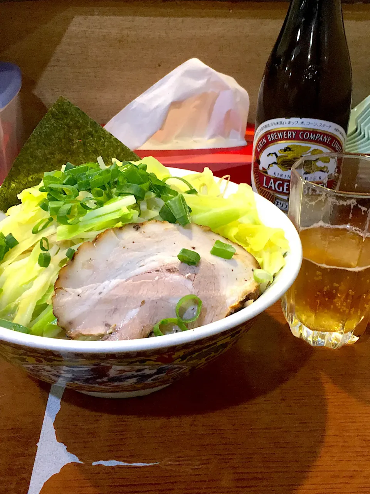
The depth of the bottle label @ column 288, row 151 is 43.1cm.
The overall length of the faceted glass base works out to 5.2cm.
The true width of the bottle label @ column 288, row 151 is 8.4cm.
A straight line from the sliced chashu pork @ column 147, row 280 to the chopped green onion @ column 167, row 323 would be 2.9cm long.
Comparing the sliced chashu pork with the faceted glass base, the nearer to the camera is the sliced chashu pork.
In real life, the chopped green onion @ column 167, row 323 is about 1.6cm long.
